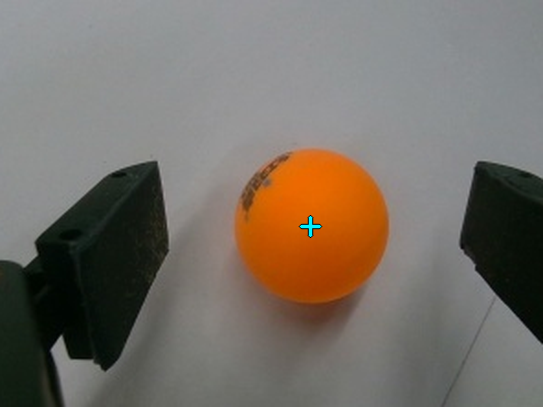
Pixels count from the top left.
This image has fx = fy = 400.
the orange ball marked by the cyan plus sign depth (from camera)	8.8 cm
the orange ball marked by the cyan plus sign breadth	3.7 cm
